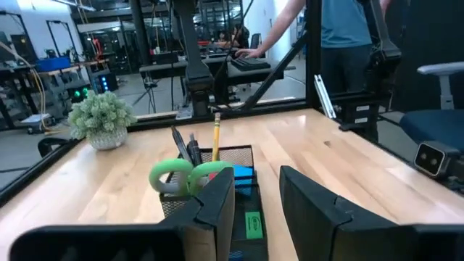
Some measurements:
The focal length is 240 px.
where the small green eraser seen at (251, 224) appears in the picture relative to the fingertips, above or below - below
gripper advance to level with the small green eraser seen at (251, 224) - 5.9 in
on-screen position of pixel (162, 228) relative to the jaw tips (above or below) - below
